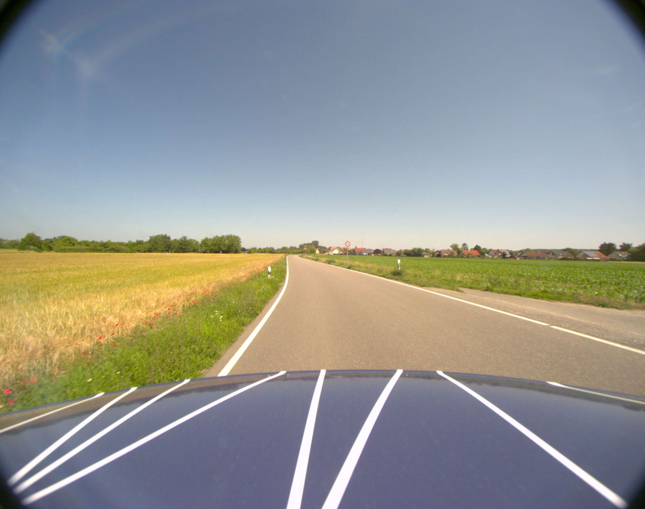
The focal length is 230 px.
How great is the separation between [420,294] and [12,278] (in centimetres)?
2122

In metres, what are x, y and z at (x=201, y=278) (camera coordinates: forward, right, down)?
(14.08, -7.58, 1.34)

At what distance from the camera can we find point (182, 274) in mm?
17873

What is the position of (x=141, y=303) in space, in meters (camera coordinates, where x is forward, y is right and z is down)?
(7.37, -5.92, 1.50)

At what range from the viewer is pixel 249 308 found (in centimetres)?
580

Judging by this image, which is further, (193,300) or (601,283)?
(601,283)

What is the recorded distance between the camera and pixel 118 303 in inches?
291

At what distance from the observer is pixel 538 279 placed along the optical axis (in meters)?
21.4

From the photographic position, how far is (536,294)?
378 inches

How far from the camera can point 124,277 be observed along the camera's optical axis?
50.1ft

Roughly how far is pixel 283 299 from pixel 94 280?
41.2 feet

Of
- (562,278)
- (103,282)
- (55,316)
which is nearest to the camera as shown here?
(55,316)

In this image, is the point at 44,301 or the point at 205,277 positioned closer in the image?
the point at 44,301

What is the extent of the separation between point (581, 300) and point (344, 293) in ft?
27.9

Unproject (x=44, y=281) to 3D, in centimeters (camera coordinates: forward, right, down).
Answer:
(1247, -1538, 134)

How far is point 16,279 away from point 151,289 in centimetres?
921

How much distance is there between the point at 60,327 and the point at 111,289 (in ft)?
23.2

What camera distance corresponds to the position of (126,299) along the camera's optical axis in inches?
324

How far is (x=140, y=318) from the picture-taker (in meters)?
5.35

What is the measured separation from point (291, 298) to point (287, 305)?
121 cm

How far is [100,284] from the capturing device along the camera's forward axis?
11.8 m

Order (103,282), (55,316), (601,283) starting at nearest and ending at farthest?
1. (55,316)
2. (103,282)
3. (601,283)

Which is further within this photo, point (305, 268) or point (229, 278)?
point (305, 268)
